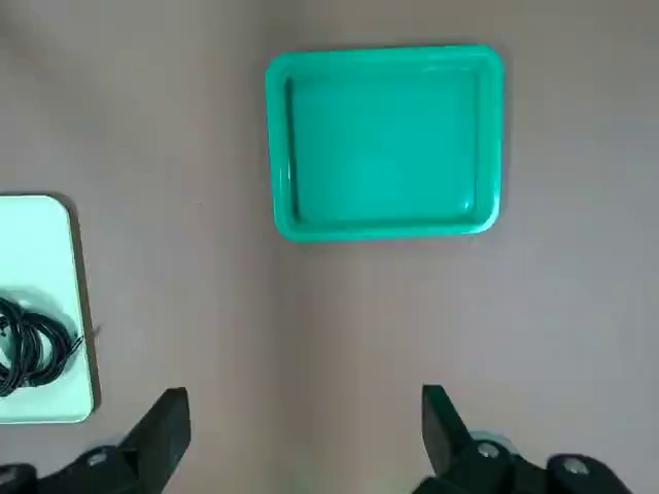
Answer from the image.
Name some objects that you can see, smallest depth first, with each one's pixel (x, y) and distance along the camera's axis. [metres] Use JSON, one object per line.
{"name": "green plastic tray", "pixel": [395, 142], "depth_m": 0.591}
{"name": "black coiled cable", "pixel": [28, 366], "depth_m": 0.612}
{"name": "light green tray", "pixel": [38, 272], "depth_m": 0.625}

